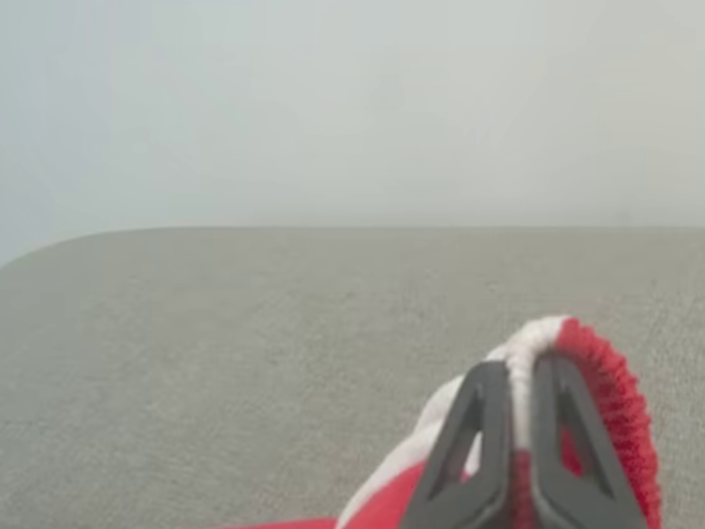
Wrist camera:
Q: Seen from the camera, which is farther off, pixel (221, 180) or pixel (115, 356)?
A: pixel (221, 180)
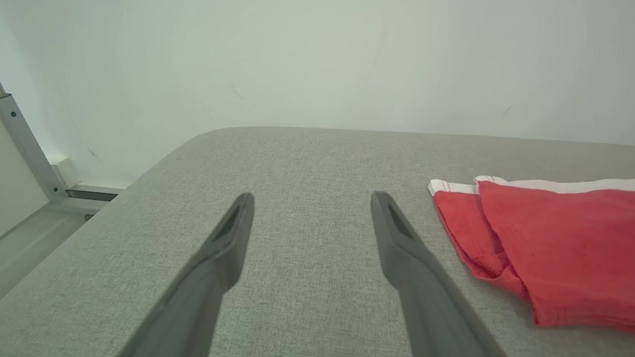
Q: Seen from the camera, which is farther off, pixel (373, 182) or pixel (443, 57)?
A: pixel (443, 57)
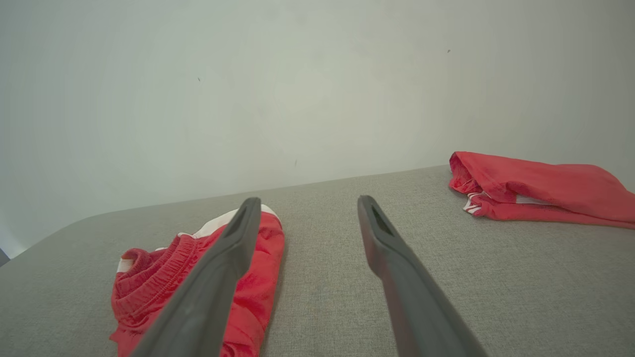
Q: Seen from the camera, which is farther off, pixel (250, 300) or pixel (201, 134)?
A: pixel (201, 134)
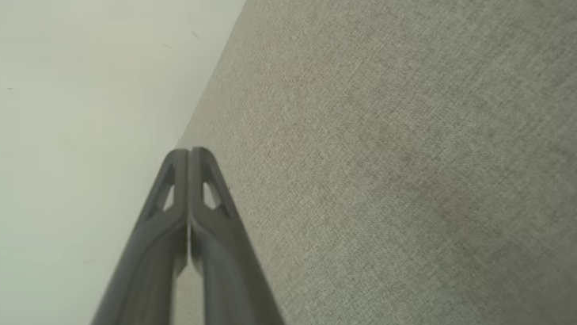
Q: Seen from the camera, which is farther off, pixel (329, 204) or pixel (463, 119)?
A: pixel (329, 204)
